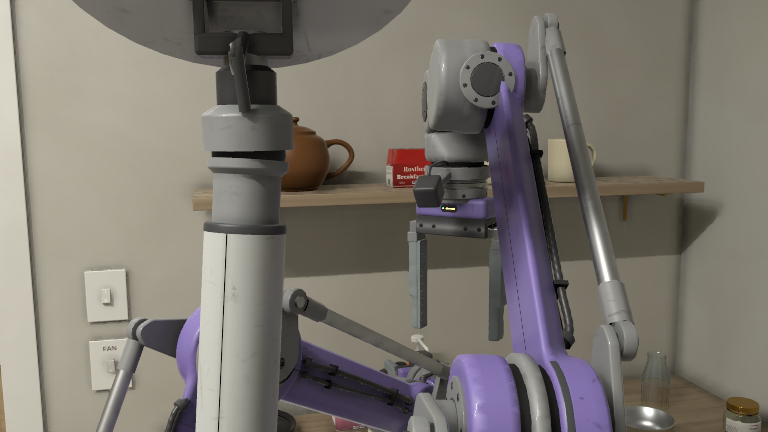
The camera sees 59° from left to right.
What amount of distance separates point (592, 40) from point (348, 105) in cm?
61.3

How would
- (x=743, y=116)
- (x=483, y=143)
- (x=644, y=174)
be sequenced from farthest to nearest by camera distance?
(x=644, y=174), (x=743, y=116), (x=483, y=143)

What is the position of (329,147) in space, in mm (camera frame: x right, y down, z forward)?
(-121, -152, 1517)

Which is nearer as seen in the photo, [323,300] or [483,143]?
[483,143]

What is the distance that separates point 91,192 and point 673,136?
54.05 inches

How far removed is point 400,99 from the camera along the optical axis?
1.541 m

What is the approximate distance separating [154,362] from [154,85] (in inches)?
23.35

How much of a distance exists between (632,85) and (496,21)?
1.264 feet

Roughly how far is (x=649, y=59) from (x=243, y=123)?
4.914 feet

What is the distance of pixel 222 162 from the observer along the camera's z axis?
1.370ft

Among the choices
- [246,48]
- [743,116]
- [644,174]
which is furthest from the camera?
[644,174]

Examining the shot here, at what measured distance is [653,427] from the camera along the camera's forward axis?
4.729 ft

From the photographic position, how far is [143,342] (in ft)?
2.173

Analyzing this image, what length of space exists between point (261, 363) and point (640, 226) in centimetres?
149.0

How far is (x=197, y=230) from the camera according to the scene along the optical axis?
147.3cm

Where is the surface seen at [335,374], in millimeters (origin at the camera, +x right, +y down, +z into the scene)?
(-52, 171, 736)

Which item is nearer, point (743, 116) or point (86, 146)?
point (86, 146)

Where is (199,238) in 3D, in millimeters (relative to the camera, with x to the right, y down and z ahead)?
(-398, 49, 1476)

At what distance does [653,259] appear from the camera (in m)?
1.747

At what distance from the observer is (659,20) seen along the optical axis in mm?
1666

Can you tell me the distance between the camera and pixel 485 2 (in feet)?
5.113

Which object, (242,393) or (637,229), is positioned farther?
(637,229)

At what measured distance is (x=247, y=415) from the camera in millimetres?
422
